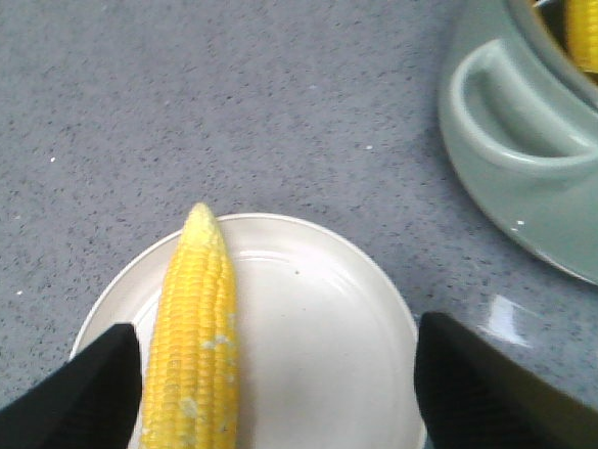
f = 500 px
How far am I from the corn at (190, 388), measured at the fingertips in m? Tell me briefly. approx 0.139 meters
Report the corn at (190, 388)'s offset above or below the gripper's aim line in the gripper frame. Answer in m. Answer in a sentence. For the arm to point straight at the corn at (190, 388), its up/down shift in the gripper's own frame is 0.092 meters down.
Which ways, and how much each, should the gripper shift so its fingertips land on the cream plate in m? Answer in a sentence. I'd say 0.030 meters to the right, 0.128 meters down and 0.112 meters forward.
